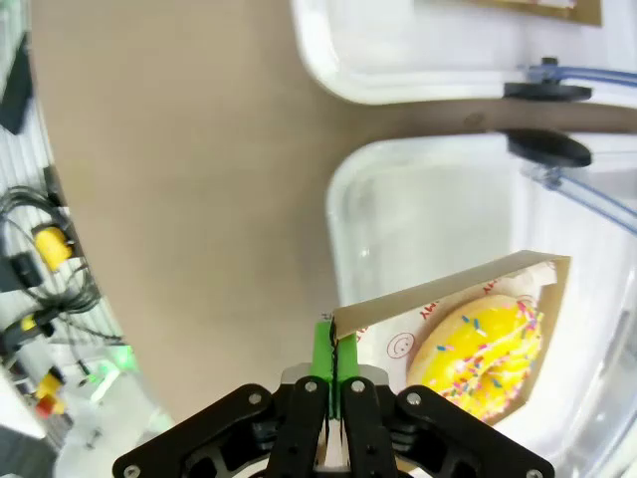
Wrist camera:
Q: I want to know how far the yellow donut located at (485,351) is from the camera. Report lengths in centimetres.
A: roughly 16.4 cm
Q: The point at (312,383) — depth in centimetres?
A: roughly 10.6 cm
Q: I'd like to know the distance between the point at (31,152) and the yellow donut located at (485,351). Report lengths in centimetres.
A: roughly 59.5 cm
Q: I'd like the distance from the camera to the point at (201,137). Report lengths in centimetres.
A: roughly 25.2 cm
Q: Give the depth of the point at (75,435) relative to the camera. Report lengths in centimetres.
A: roughly 42.2 cm
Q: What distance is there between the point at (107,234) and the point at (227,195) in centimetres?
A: roughly 12.6 cm
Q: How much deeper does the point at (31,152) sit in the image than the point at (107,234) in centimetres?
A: roughly 10.8 cm
